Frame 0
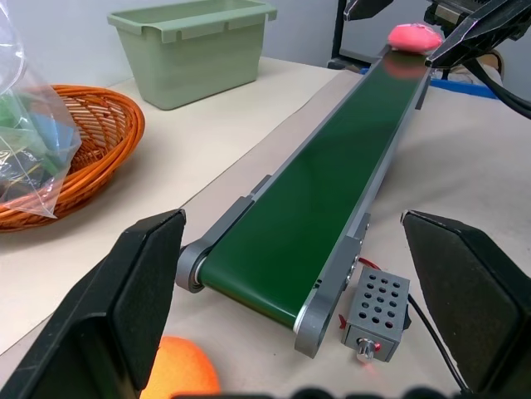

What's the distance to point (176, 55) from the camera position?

53.1 centimetres

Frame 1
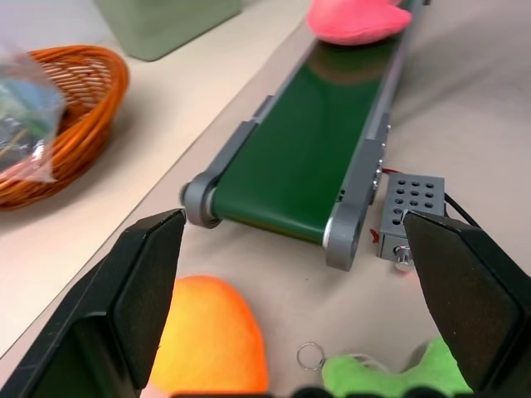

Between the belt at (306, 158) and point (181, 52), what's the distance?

42.7 centimetres

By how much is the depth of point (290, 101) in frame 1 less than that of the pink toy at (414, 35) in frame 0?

35.0 centimetres

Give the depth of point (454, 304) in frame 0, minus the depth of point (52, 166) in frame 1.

-20.4 centimetres

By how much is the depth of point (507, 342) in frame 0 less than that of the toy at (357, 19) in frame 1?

24.1 centimetres

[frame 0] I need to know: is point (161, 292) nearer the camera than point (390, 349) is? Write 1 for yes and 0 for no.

1

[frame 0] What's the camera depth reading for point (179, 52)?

53.0 centimetres

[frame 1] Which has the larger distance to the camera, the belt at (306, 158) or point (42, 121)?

point (42, 121)

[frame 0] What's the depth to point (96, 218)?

36.2 centimetres

